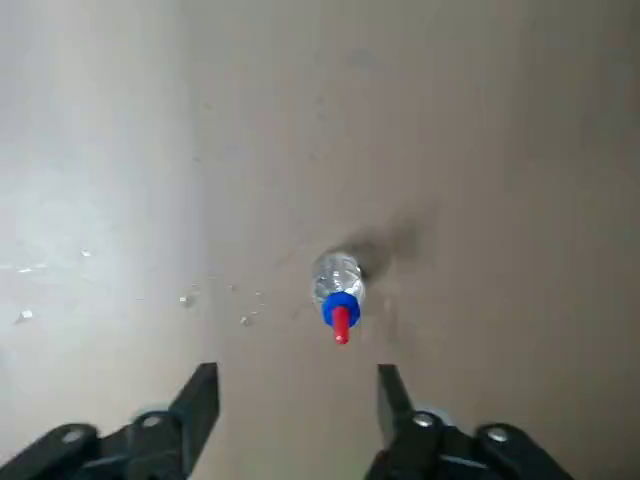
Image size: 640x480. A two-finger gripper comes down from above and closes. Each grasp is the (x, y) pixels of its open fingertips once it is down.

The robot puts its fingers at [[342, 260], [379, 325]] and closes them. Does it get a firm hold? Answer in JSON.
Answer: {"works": false, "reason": "slips"}

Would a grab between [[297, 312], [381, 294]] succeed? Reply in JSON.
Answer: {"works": true}

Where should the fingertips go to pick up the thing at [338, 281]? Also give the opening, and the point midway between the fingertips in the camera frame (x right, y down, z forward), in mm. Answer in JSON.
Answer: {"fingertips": [[318, 324], [367, 299]], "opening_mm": 52, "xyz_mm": [20, 67, 368]}

